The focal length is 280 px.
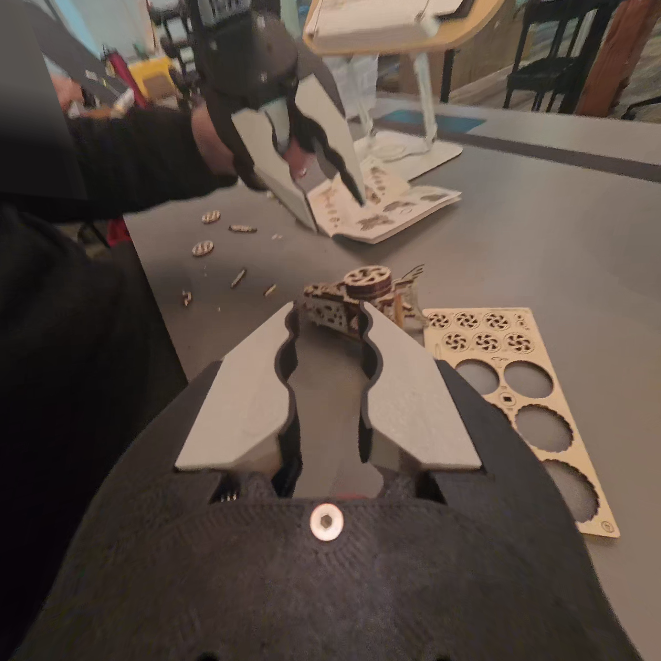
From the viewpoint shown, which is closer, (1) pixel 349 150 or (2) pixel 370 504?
(2) pixel 370 504

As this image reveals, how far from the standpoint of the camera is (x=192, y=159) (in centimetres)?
29.0

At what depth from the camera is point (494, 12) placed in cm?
29.8

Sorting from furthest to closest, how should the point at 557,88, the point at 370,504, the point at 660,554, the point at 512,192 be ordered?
the point at 557,88, the point at 512,192, the point at 660,554, the point at 370,504

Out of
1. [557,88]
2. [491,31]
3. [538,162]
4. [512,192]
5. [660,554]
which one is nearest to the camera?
[660,554]

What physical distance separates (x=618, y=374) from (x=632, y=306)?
0.253 ft

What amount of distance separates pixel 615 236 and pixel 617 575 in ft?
1.012

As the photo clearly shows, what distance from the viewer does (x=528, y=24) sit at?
1.454 meters

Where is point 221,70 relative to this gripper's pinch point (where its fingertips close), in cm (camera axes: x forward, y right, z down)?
(5.1, -8.0, -17.5)

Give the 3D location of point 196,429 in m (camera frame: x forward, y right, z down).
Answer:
(0.070, -0.034, 0.025)

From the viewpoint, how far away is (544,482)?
6.0 centimetres

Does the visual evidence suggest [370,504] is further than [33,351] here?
No

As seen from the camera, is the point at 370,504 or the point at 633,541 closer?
the point at 370,504

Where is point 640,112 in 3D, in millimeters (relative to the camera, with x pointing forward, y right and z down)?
(1919, 2143, -1507)

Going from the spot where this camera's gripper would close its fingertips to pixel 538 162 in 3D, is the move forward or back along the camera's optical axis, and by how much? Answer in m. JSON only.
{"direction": "forward", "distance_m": 0.263}

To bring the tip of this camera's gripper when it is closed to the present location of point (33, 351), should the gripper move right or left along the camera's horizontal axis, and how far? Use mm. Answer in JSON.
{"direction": "left", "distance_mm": 203}

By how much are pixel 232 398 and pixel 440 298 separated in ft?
0.814

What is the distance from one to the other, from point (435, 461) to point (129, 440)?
280 millimetres

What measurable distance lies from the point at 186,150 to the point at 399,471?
1.148ft

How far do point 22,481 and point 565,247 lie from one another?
50.1 cm

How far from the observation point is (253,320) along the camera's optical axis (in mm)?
303

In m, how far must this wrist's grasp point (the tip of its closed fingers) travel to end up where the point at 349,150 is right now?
0.137

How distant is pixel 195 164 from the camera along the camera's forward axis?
0.293 metres

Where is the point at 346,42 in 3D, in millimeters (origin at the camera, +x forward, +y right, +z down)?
(406, 23, -422)

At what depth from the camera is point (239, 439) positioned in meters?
0.068

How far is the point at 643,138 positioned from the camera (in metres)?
0.407

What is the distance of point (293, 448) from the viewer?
7.8 cm
